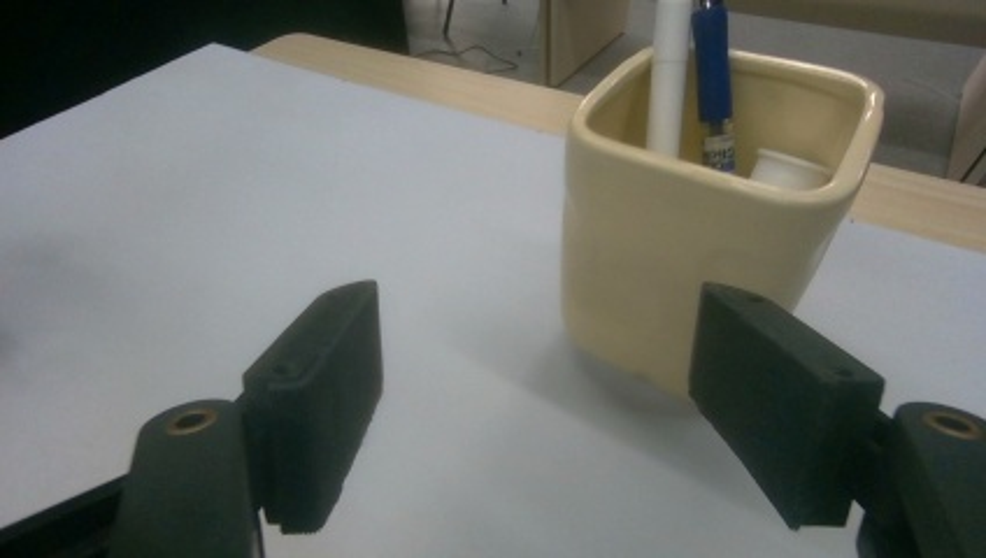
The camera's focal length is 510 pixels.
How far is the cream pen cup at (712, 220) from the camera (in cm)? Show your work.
Real span ≈ 7.8 cm
Edge pixels: (565, 178), (824, 252)
Apparent span = √((824 - 565)² + (252 - 178)²) = 269 px
Distance = focal length × real span / apparent span = 510 × 7.8 / 269 = 14.8 cm
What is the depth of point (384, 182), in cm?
33.9
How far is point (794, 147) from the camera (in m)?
0.189
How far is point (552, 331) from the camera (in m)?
0.244
